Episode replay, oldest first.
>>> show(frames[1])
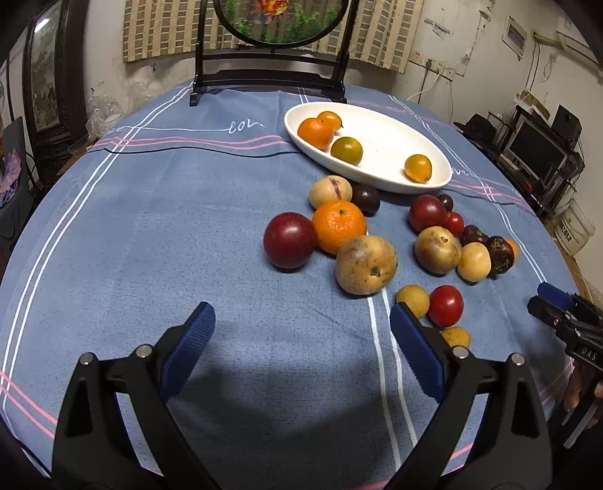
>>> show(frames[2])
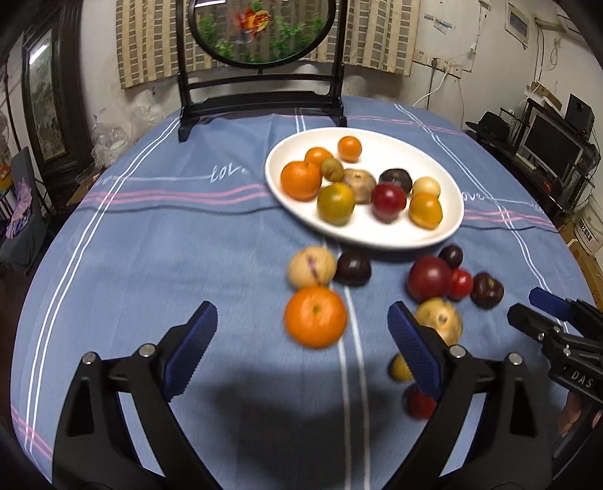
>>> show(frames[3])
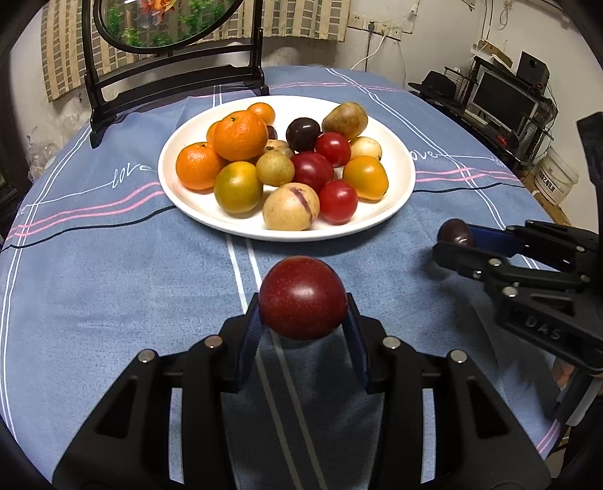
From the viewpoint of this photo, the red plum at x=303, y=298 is 0.095 m away.
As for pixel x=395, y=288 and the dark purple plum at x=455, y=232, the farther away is pixel x=395, y=288.
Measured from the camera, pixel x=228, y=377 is 0.062 m away.
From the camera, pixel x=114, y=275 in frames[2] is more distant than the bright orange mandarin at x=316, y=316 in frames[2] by 0.038 m.
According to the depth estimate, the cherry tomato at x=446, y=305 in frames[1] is 0.139 m from the camera.
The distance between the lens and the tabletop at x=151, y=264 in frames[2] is 0.195 m.
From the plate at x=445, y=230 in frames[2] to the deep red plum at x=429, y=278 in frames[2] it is 0.078 m.
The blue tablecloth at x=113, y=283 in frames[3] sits 0.133 m from the camera.
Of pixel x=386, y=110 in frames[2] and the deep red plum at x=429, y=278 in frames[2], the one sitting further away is pixel x=386, y=110 in frames[2].
